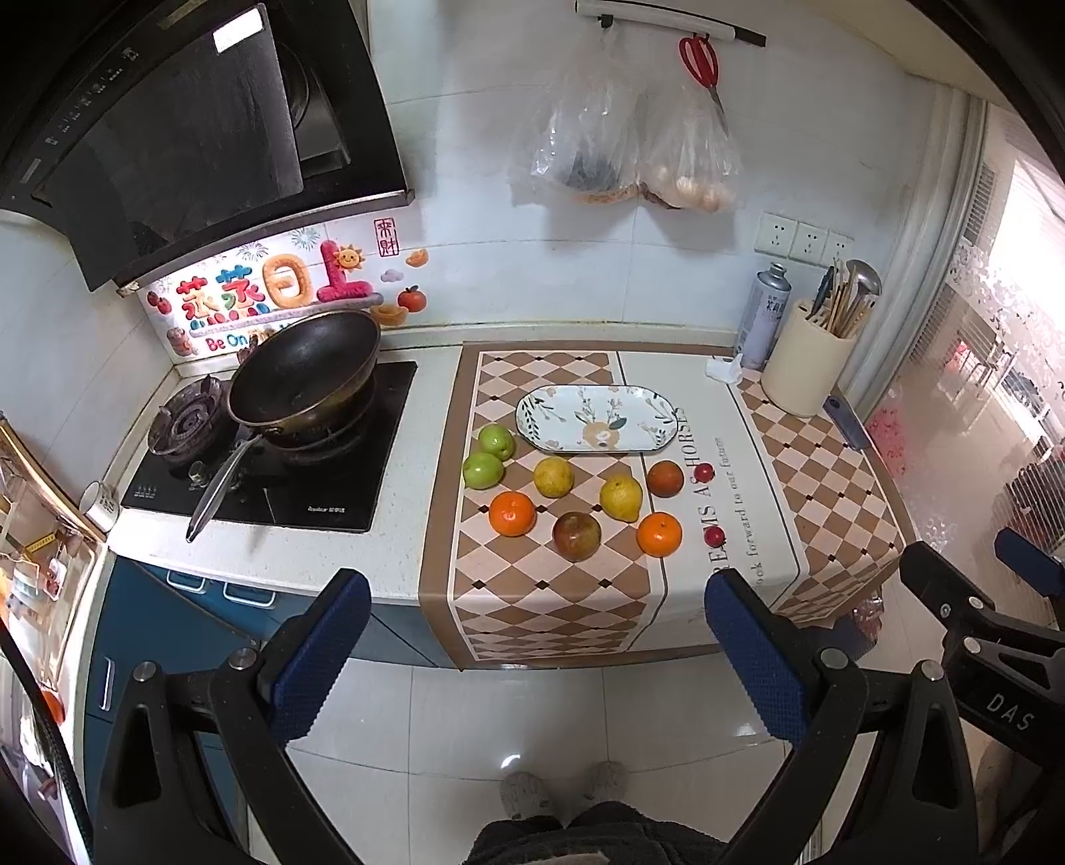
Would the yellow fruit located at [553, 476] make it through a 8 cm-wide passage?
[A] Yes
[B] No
[A]
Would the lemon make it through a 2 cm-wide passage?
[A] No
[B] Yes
[A]
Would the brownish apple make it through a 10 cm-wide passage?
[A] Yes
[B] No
[A]
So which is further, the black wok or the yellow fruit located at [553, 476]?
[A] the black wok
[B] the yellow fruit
[A]
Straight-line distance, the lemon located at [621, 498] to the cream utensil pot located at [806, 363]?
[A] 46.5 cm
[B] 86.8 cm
[A]
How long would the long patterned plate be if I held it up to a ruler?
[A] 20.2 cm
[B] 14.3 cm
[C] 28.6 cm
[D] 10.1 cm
[C]
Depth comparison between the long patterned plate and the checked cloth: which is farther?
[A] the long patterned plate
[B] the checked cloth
[A]
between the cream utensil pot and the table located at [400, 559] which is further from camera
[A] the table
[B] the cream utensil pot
[B]
